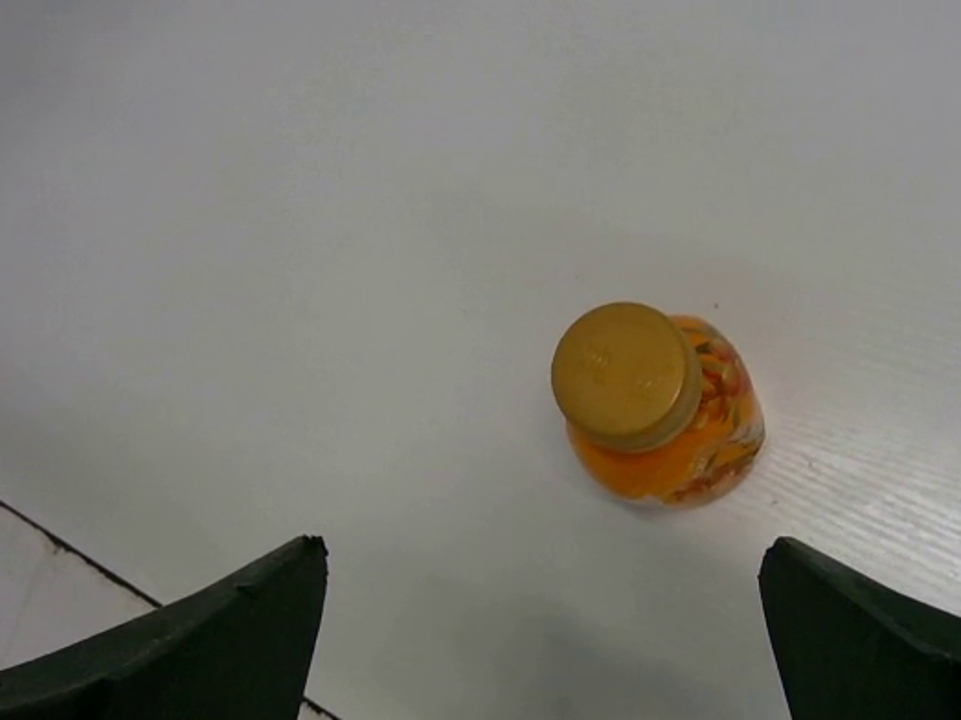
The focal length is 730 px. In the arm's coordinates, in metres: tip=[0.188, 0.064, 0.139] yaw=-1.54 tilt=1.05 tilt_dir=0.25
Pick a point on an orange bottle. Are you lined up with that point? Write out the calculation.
Orange bottle: at (655, 395)
Going straight down, the gripper lands at: (679, 560)
Error right in the image ~ 0.016 m, ignoring height (the point only appears left of the landing spot because of the viewpoint)
Error up in the image ~ 0.041 m
Image right, in the arm's axes = (cos(yaw), sin(yaw)) = (cos(-1.54), sin(-1.54)) = (0.031, -1.000)
Image up, in the arm's axes = (-sin(yaw), cos(yaw)) = (1.000, 0.031)
Move = error right * image right + error up * image up = 0.016 * (0.031, -1.000) + 0.041 * (1.000, 0.031) = (0.041, -0.015) m
Goal = tip + move = (0.188, 0.064) + (0.041, -0.015) = (0.229, 0.049) m
Distance to move = sqrt(0.041**2 + (-0.015)**2) = 0.044 m
Lined up (within 0.02 m)? 0.044 >= 0.02, so no
